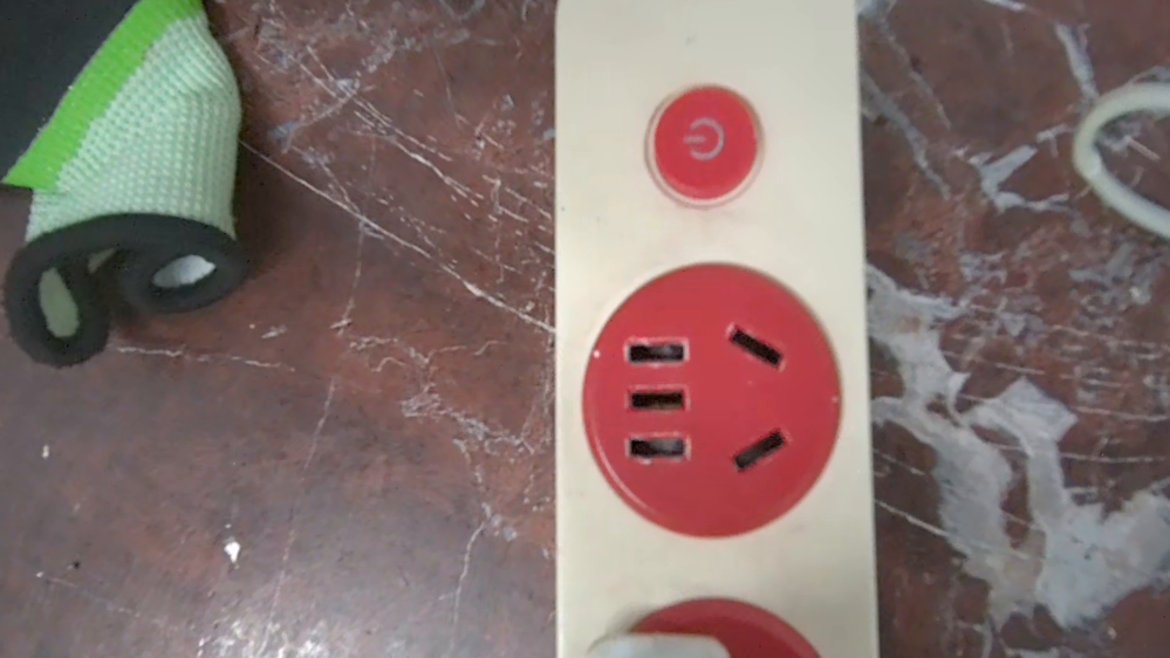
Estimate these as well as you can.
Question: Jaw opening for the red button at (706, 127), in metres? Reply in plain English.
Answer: My estimate is 0.016 m.

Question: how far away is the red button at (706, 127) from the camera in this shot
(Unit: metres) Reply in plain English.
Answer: Roughly 0.118 m.

